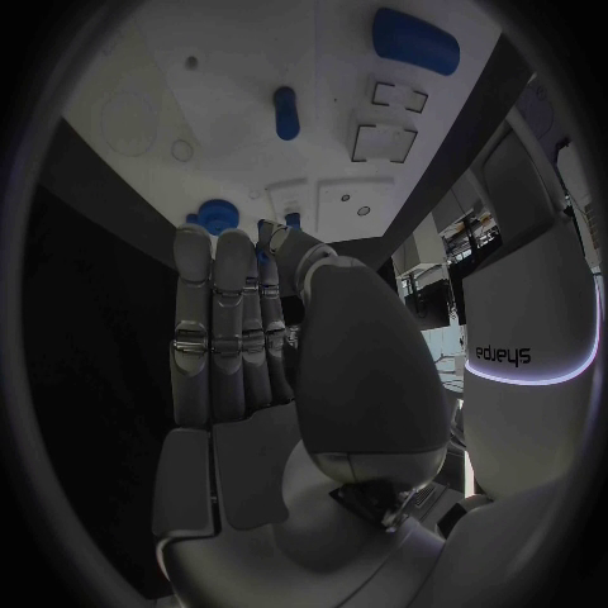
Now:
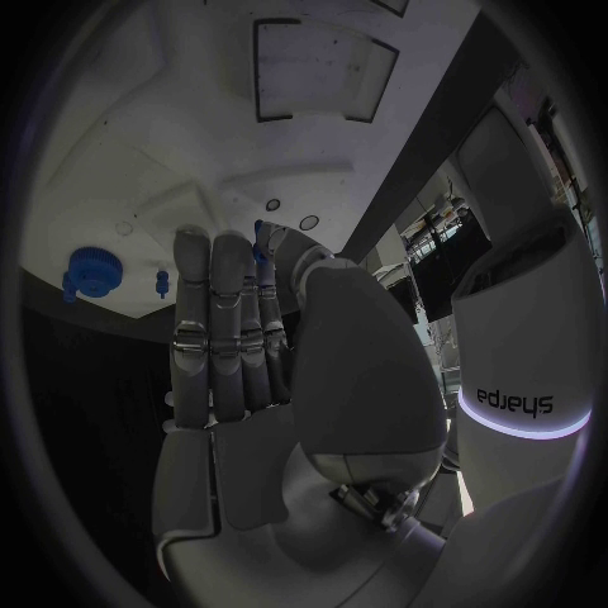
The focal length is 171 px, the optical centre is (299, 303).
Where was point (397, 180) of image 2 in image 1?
[424, 188]
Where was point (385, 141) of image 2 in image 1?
[414, 165]
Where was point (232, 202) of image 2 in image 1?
[324, 191]
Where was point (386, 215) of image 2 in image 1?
[418, 212]
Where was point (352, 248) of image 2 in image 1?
[392, 234]
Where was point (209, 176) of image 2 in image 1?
[316, 175]
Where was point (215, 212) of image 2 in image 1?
[312, 195]
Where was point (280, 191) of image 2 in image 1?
[351, 189]
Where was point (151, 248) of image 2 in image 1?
[263, 209]
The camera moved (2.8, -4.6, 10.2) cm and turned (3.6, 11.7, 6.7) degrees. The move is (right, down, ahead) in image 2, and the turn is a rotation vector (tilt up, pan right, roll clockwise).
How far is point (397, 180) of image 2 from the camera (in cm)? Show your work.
Same point in image 1: (424, 188)
Lens distortion: too large to triangulate
Depth ≈ 15.6 cm
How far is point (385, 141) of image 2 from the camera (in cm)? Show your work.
Same point in image 1: (414, 165)
Lens distortion: too large to triangulate
Depth ≈ 10.7 cm
